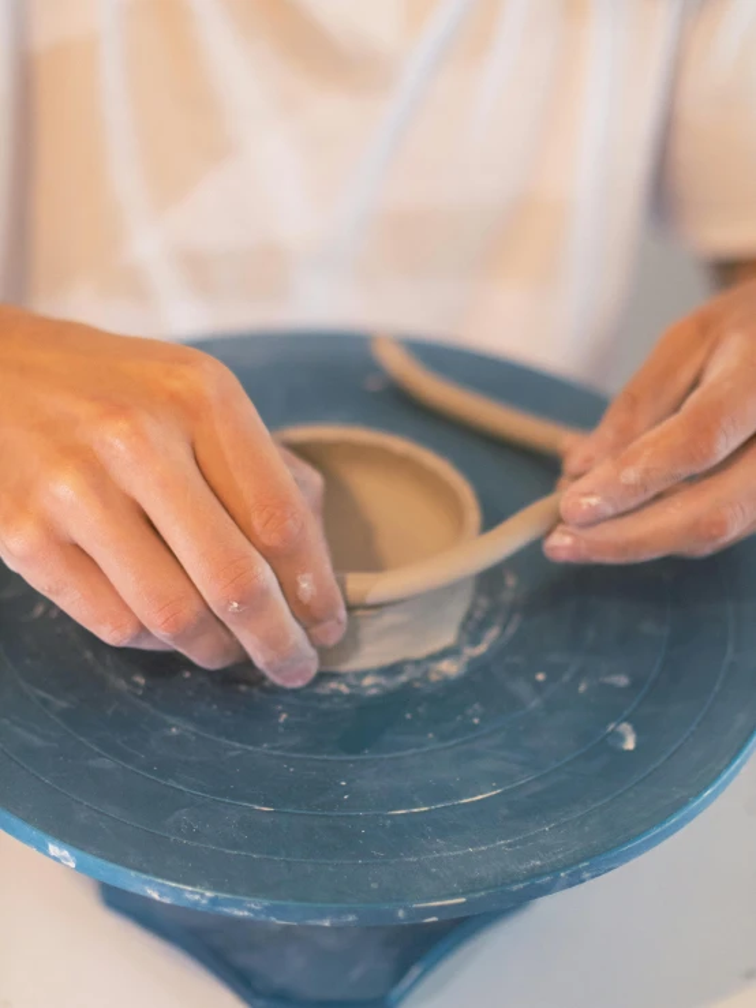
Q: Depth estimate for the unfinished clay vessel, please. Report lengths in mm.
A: 468 mm
